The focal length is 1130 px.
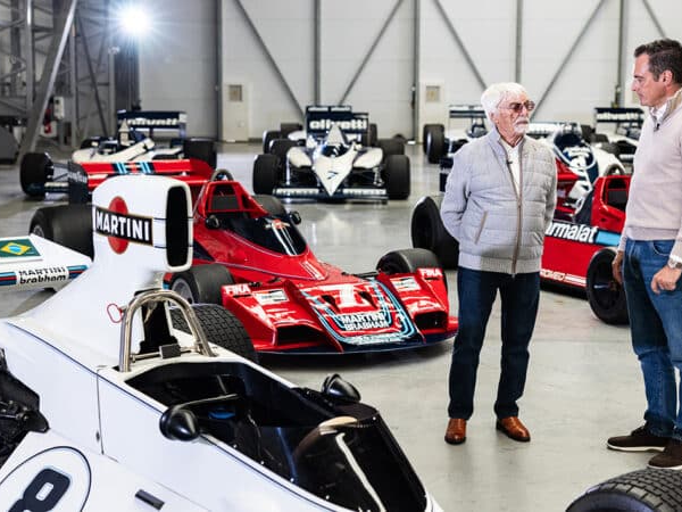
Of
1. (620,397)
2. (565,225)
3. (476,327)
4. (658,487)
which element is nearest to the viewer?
(658,487)

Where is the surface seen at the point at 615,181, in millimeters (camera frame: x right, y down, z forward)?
(2237, -607, 9230)

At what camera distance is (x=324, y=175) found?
15.6 m

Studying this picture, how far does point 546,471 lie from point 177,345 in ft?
6.47

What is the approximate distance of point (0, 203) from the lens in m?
15.4

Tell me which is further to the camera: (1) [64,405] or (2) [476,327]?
(2) [476,327]

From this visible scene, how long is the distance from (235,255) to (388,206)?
24.2 ft

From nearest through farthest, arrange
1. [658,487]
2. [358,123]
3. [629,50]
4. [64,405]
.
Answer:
[658,487], [64,405], [358,123], [629,50]

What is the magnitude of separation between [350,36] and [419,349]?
77.0ft

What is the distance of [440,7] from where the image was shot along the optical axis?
1171 inches

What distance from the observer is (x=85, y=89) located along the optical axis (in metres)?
29.7

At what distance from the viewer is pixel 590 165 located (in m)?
12.1

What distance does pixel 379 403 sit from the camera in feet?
20.3

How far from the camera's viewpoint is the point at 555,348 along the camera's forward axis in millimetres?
7542

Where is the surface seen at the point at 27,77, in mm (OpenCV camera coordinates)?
(-6354, -3609, 22921)

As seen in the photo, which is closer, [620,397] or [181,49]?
[620,397]

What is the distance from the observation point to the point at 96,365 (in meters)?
3.90

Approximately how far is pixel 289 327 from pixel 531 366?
1536 millimetres

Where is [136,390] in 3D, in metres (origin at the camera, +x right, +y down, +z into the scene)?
(-0.66, 0.44, 3.66)

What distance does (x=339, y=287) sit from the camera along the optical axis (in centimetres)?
730

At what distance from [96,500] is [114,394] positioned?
1.13 feet

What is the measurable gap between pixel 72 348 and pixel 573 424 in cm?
285

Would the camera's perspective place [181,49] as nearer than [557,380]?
No
